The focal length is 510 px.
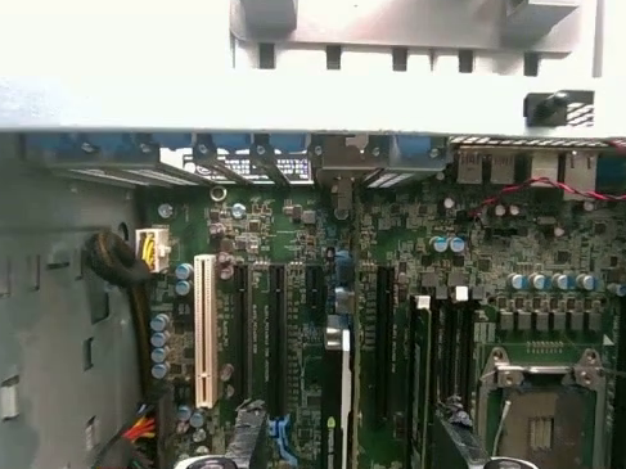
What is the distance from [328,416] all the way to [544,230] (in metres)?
0.166

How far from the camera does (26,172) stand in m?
0.187

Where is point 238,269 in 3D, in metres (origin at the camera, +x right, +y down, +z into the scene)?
(-0.041, 0.020, 0.284)

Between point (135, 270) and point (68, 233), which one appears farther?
point (135, 270)

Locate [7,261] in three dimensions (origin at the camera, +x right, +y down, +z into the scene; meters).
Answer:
(-0.106, 0.009, 0.176)

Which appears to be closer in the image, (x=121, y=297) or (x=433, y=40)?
(x=121, y=297)

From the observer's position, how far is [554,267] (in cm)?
28.9

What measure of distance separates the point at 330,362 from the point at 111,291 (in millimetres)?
114

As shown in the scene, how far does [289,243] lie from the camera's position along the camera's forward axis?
29.2 cm

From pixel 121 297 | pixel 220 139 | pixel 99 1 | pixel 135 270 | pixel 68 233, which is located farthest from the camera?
pixel 99 1

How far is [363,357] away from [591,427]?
145mm

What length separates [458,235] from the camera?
0.290 m

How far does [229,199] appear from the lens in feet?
0.959

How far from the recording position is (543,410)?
289 mm

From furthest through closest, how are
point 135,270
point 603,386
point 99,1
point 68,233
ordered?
1. point 99,1
2. point 603,386
3. point 135,270
4. point 68,233

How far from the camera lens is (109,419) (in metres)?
0.255

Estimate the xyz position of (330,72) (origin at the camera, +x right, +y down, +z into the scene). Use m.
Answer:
(0.005, -0.044, 0.140)

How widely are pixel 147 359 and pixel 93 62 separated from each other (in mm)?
179

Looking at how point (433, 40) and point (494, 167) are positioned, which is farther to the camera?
point (433, 40)

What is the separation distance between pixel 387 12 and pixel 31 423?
27.8cm

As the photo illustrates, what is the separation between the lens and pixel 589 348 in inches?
11.38

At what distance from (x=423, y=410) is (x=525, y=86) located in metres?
0.201

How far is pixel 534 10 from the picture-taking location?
273 mm
